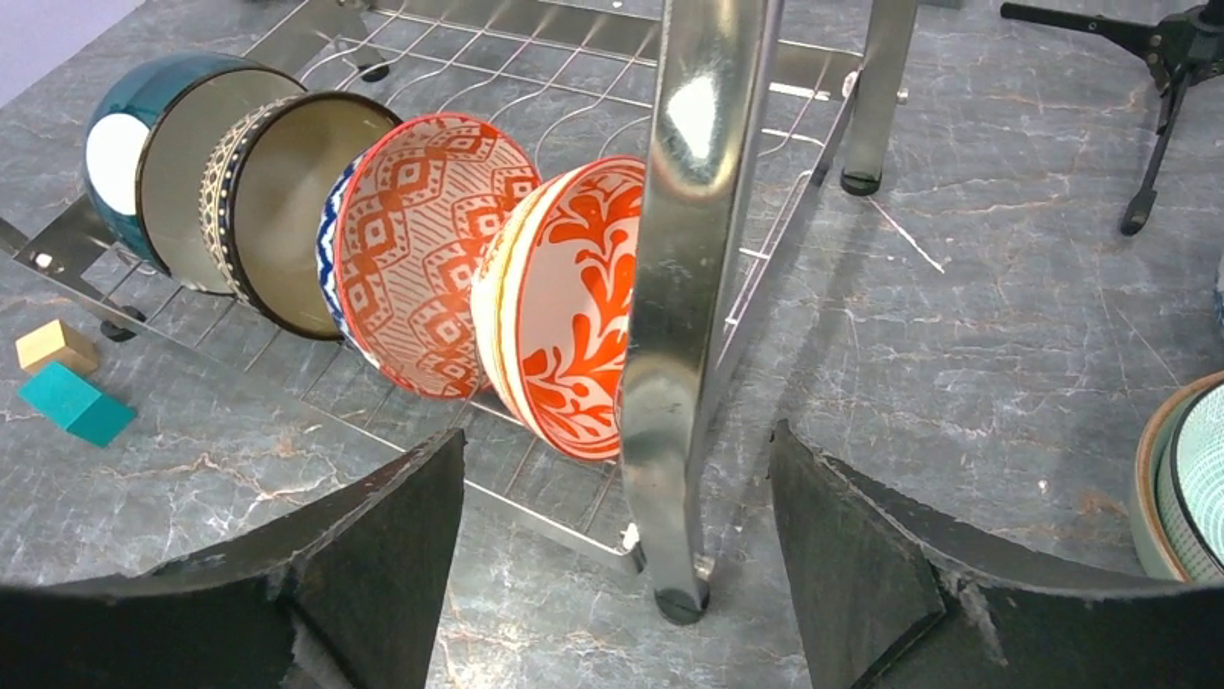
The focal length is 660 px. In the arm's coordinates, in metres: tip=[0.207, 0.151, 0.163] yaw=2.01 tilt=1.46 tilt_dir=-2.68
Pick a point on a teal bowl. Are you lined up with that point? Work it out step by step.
Teal bowl: pixel (163, 117)
Going straight down, the gripper lands at: (634, 495)
Error right in the image ≈ -0.194 m
Error up in the image ≈ 0.166 m
Image right, in the arm's axes = (cos(yaw), sin(yaw)) = (cos(2.01), sin(2.01)) = (-0.425, 0.905)
Image up, in the arm's axes = (-sin(yaw), cos(yaw)) = (-0.905, -0.425)
Move = error right × image right + error up × image up = -0.194 × (-0.425, 0.905) + 0.166 × (-0.905, -0.425) = (-0.068, -0.246) m
Goal = tip + move = (0.207, 0.151) + (-0.068, -0.246) = (0.139, -0.095) m
Distance to move = √((-0.068)² + (-0.246)²) = 0.255 m
Lined up (within 0.02 m)? 0.255 ≥ 0.02, so no
